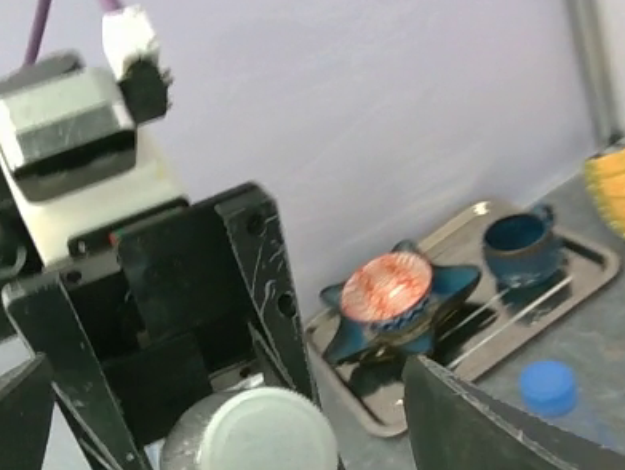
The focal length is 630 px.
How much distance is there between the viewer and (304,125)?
804 millimetres

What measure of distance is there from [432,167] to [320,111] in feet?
0.63

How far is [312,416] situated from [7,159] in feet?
0.41

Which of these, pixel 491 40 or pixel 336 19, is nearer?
pixel 336 19

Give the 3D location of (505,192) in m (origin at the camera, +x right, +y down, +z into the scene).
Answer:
(0.281, -0.060, 0.965)

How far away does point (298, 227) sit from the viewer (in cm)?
85.9

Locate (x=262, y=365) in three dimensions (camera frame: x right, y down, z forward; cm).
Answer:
(-2.0, 5.2, 24.4)

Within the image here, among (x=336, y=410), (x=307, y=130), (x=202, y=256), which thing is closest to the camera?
(x=202, y=256)

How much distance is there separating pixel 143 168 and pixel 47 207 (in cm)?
3.8

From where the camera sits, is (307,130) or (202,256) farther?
(307,130)

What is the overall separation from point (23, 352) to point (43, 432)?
28.22 inches

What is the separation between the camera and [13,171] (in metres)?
0.19

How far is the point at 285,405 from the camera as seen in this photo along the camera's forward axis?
14.3 centimetres

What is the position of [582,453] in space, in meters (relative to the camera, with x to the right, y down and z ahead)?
(0.038, 0.031, 0.091)

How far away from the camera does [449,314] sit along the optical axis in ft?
2.57

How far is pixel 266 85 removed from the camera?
765mm

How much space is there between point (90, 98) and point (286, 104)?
1.983 feet

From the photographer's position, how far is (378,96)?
0.83m

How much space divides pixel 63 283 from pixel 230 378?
89 mm

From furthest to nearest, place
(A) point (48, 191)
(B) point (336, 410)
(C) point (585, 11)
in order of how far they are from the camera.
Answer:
(C) point (585, 11), (B) point (336, 410), (A) point (48, 191)

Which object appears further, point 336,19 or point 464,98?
point 464,98

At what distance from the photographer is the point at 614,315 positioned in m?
0.70

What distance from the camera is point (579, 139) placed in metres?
0.97
